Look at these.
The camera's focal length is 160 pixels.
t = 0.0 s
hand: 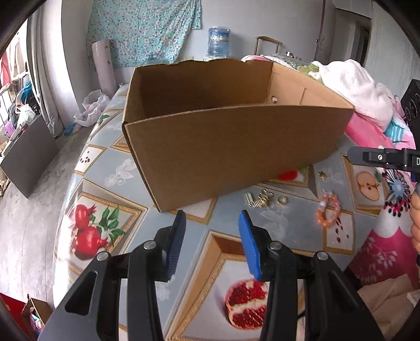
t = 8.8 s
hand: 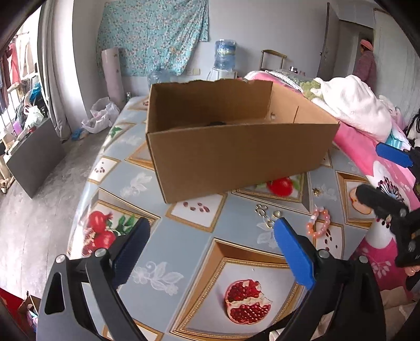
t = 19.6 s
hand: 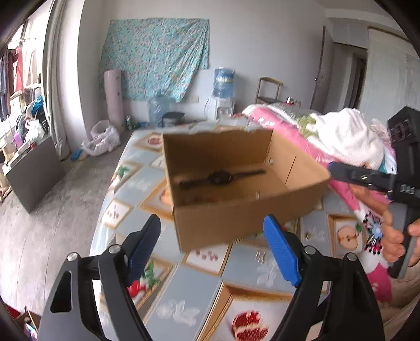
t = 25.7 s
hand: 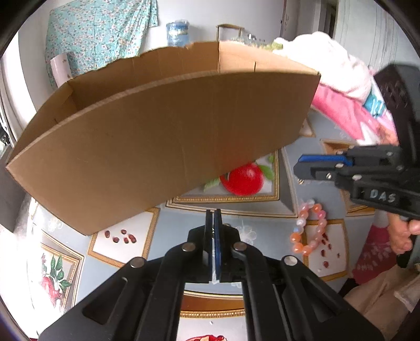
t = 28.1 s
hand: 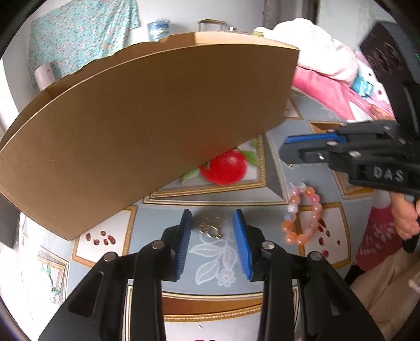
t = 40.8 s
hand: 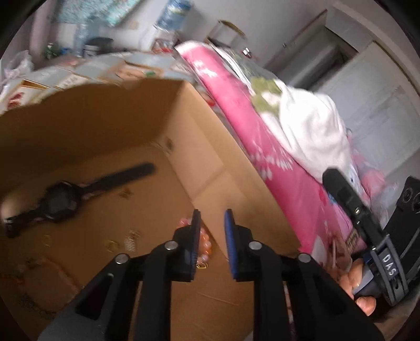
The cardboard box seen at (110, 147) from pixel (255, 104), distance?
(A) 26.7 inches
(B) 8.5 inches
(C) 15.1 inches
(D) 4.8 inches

C

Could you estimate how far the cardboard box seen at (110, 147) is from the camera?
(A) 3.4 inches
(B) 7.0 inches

B

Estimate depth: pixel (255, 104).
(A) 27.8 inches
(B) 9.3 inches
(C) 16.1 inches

C

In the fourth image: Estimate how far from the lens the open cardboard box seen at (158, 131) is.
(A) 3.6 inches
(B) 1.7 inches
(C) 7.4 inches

A

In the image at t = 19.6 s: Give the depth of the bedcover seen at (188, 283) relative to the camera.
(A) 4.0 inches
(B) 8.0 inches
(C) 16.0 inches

B

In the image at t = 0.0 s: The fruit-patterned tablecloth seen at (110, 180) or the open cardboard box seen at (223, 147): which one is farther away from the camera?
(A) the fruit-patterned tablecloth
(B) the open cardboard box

A

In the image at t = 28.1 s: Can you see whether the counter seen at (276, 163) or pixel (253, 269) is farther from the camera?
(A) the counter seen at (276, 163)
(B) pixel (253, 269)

A

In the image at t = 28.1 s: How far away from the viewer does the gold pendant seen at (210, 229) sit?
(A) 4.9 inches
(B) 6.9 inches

A

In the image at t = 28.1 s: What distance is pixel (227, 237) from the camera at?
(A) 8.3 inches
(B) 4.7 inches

B

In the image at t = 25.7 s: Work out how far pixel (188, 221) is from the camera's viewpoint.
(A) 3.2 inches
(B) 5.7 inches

B

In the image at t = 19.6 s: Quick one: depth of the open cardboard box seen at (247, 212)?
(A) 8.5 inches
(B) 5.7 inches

A

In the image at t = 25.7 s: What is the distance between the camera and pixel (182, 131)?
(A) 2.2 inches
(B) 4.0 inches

B

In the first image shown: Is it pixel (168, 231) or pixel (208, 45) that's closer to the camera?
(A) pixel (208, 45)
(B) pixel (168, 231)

B

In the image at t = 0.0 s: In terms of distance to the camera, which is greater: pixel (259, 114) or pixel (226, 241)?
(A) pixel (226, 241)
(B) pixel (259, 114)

A

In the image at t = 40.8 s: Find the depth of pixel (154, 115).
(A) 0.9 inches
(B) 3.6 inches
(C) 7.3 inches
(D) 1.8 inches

C

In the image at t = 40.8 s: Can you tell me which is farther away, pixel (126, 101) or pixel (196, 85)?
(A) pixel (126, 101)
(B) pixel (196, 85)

B

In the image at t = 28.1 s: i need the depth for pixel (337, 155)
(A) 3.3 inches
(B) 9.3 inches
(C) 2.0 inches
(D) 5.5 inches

A

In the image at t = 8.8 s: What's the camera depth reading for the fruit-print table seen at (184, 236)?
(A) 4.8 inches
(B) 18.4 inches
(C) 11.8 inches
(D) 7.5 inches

D

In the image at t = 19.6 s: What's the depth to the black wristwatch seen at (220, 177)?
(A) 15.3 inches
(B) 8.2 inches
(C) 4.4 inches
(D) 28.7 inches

A

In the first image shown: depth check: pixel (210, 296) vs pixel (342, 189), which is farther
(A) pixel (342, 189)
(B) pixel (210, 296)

A

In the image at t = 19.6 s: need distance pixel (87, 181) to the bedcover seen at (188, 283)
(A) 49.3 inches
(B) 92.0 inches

A

